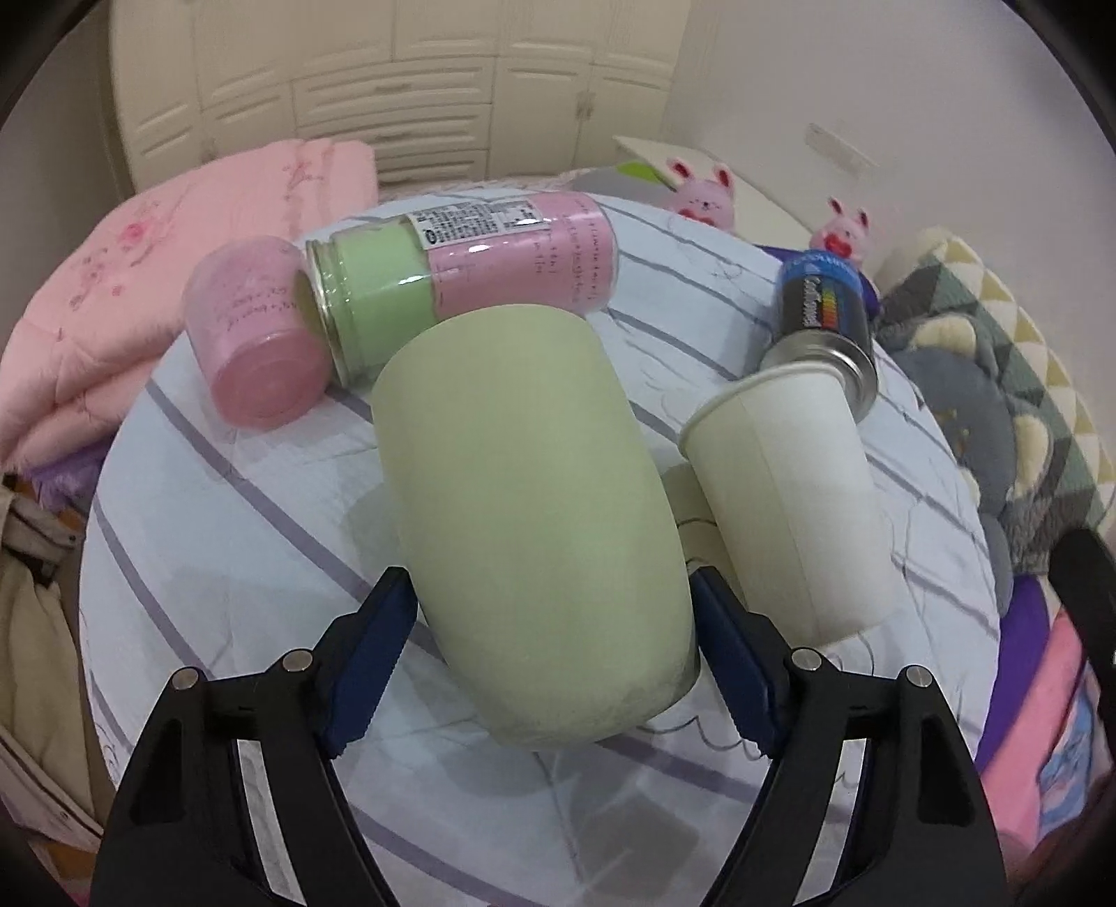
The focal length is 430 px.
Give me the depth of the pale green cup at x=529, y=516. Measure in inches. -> 3.5 in.
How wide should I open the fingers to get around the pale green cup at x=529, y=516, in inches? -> Around 2.7 in across.
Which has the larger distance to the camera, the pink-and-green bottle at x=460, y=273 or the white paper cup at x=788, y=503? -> That's the pink-and-green bottle.
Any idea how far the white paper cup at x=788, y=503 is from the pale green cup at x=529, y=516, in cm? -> Estimated: 8.2 cm.
